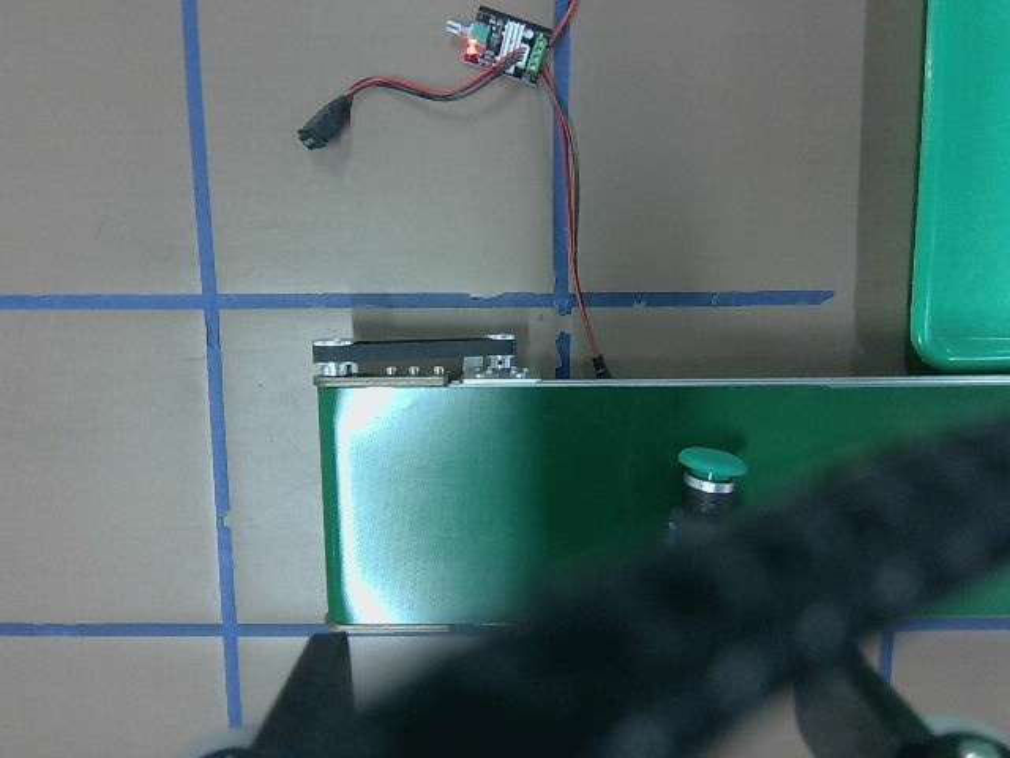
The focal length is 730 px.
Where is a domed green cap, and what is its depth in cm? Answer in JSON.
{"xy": [710, 465], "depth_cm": 42.1}
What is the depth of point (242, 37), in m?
0.47
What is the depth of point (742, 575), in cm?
20.2
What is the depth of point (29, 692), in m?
0.54
